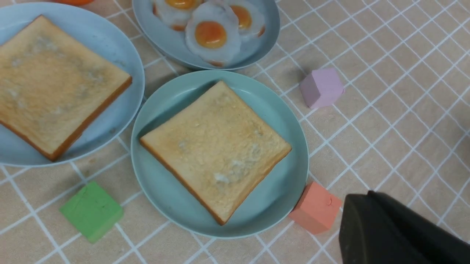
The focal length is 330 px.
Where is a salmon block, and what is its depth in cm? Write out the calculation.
Location: (315, 213)
Opposite edges: (304, 229), (328, 191)
Span in the image = sqrt((328 - 304)**2 + (229 - 191)**2) = 45 px
Actual span ~ 4.6 cm
Depth = focal length * actual span / span in the image = 330 * 4.6 / 45 = 33.7 cm
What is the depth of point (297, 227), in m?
0.344
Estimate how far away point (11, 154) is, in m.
0.297
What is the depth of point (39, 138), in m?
0.300
